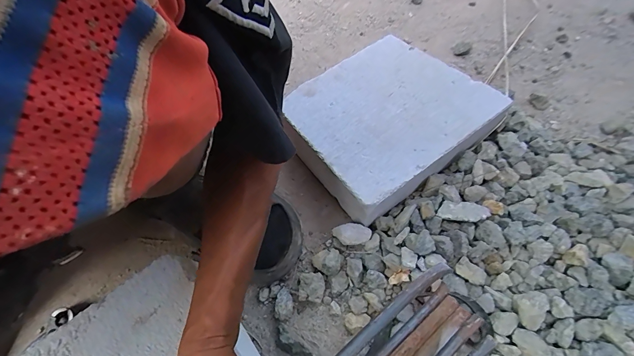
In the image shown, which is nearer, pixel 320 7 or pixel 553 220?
pixel 553 220

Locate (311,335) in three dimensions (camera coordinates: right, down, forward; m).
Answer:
(-0.006, 0.180, 0.381)

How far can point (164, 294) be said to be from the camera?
1.076ft

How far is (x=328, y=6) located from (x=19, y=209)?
685 mm

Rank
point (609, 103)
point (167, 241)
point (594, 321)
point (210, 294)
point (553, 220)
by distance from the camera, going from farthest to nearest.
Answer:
point (609, 103), point (167, 241), point (553, 220), point (594, 321), point (210, 294)

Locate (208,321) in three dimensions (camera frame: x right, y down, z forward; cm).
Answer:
(-8.2, 10.9, 25.0)

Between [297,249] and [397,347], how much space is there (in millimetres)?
163

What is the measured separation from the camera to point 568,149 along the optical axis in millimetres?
468

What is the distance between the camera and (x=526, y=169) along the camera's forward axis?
43.2cm

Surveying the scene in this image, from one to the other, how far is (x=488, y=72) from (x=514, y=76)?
0.045m

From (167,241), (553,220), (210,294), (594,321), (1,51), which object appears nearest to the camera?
(1,51)

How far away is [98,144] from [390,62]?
0.450m

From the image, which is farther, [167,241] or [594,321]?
[167,241]

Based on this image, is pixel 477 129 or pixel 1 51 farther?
pixel 477 129

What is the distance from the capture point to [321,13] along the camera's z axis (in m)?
0.650

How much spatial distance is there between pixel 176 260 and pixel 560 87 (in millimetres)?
611

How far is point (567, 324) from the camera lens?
33.4 centimetres

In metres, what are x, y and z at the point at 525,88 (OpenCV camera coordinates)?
(0.344, -0.148, 0.548)

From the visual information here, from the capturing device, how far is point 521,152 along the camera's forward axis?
44.3cm

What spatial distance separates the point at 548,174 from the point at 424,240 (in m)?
0.197

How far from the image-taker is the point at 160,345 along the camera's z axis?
1.001 ft

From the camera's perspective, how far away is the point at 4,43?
6.4 centimetres

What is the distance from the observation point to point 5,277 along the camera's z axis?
14.76 inches
